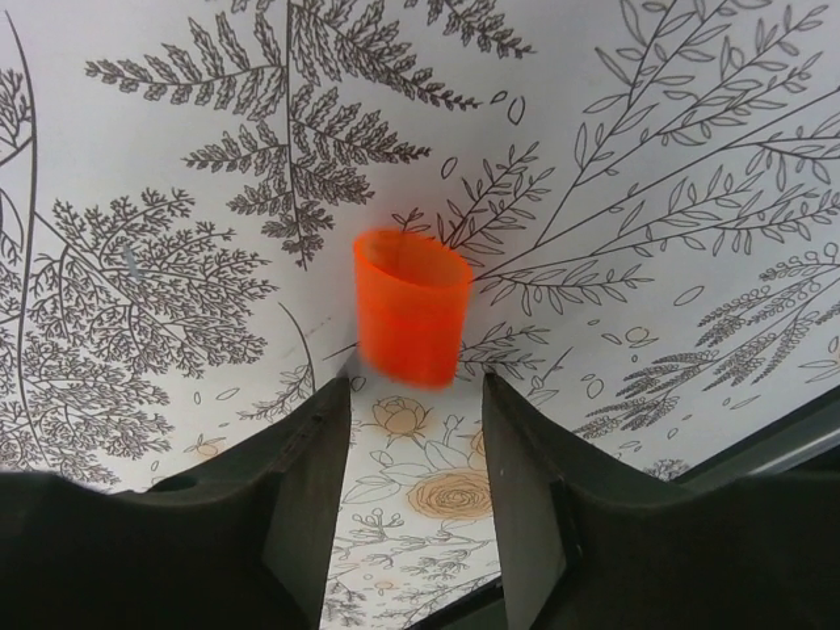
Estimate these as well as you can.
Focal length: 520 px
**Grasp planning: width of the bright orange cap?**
2.6 centimeters

